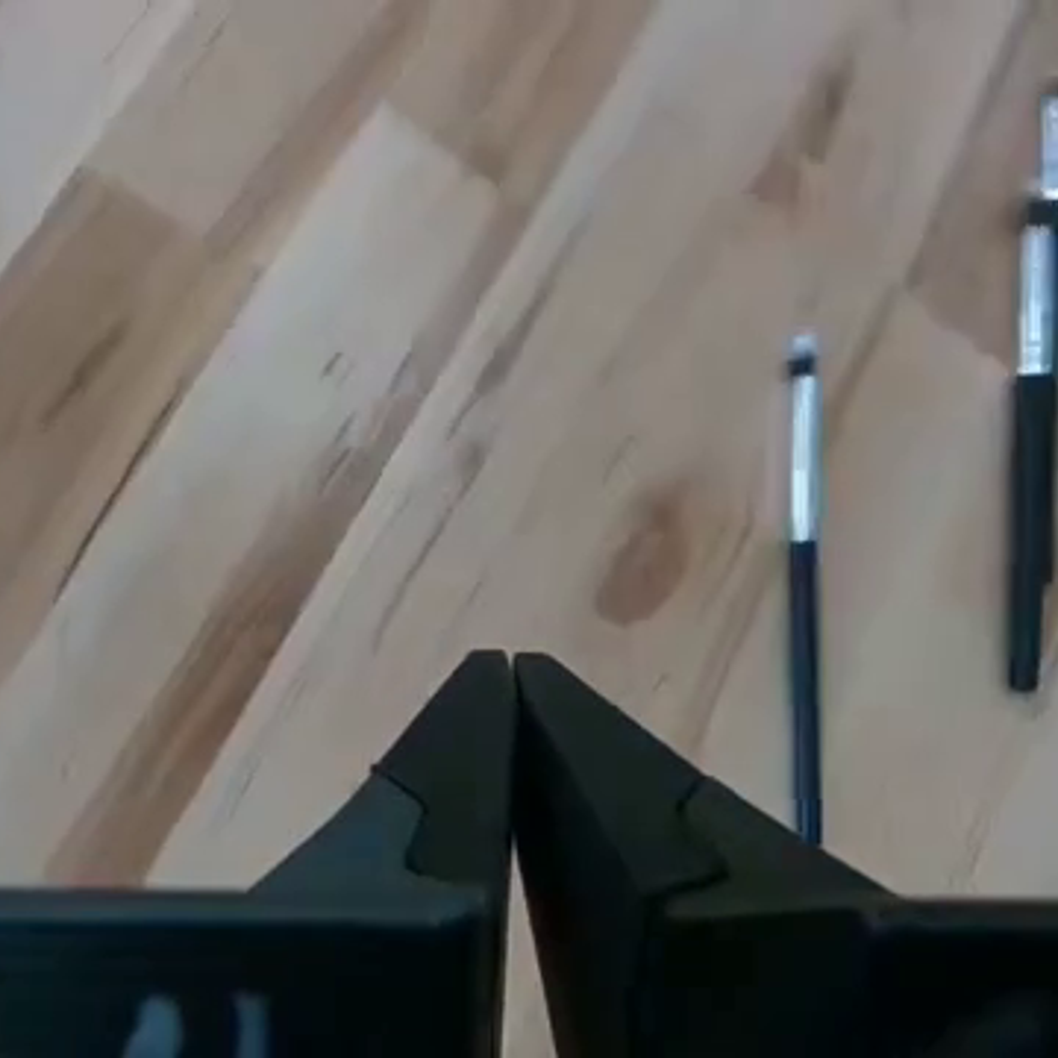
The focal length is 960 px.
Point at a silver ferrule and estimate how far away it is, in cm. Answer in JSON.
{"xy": [1038, 239], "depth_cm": 25.7}
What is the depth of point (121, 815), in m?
0.191
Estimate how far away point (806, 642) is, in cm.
23.2
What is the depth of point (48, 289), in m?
0.195
